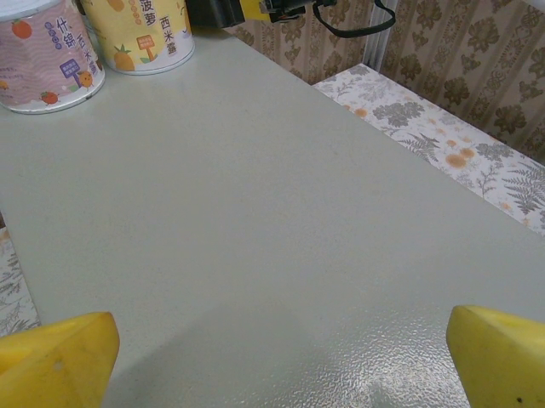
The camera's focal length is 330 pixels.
Tell me if the yellow can at (145, 37) is on the right or left side of the gripper as shown in the photo.
A: left B: right
A
The yellow can at (145, 37) is where the small round pink-labelled can at (52, 71) has to end up. Which way does it move, left or right?
A: left B: right
B
If the gripper were moved 5 inches forward, would its fingertips pass beyond the small round pink-labelled can at (52, 71)?
A: No B: Yes
A
Quick one: down or up in the image to get the gripper clear of the yellow can at (145, 37)?
A: down B: up
A
After the gripper moves 19 inches in its pointing direction, are the fingertips beyond the point level with the yellow can at (145, 37)?
A: Yes B: No
A
